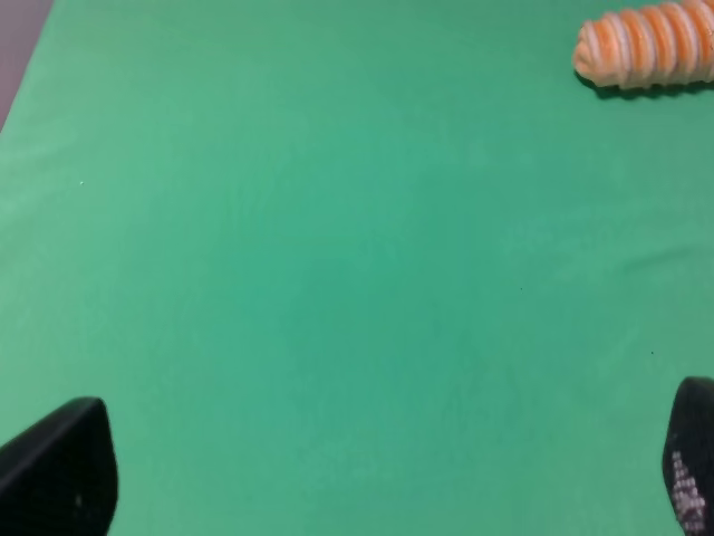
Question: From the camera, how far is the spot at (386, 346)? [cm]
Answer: 38 centimetres, roughly.

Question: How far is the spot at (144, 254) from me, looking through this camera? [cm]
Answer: Estimated at 41 centimetres.

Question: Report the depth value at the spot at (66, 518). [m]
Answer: It's roughly 0.09 metres from the lens.

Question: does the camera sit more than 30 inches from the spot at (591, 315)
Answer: Nope

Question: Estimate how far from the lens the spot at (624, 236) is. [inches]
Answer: Maybe 16 inches.

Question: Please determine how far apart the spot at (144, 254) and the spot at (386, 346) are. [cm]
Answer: Close to 16 centimetres.

